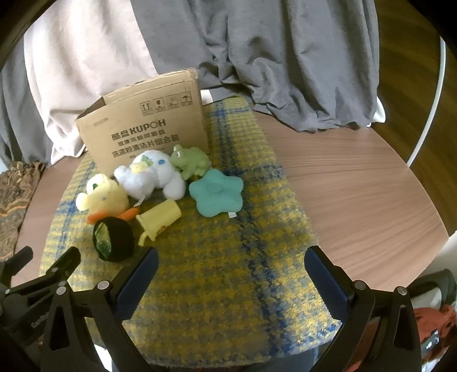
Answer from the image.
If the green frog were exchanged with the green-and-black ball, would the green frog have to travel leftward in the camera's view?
yes
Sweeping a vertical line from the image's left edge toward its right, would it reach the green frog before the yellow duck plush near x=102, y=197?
no
